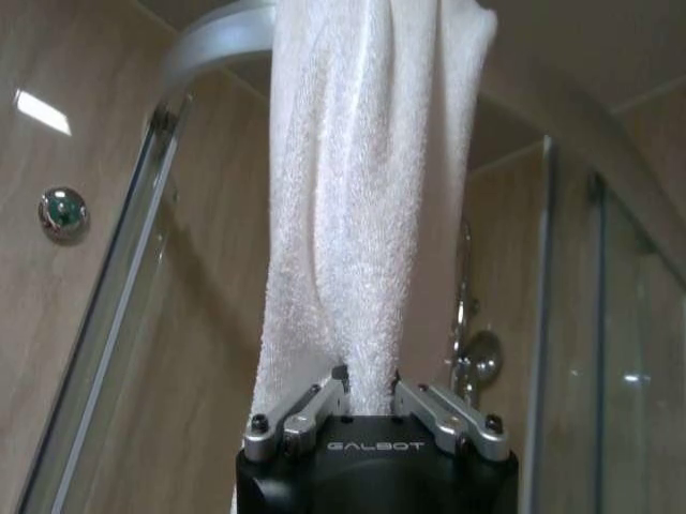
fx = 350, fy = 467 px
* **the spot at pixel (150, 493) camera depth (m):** 0.839
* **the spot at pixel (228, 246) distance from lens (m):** 0.976
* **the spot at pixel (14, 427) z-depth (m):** 0.731
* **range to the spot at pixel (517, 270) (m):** 0.912
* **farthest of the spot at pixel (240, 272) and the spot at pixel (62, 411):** spot at pixel (240, 272)
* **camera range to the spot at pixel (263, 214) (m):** 1.031
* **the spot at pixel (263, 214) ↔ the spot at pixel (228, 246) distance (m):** 0.123
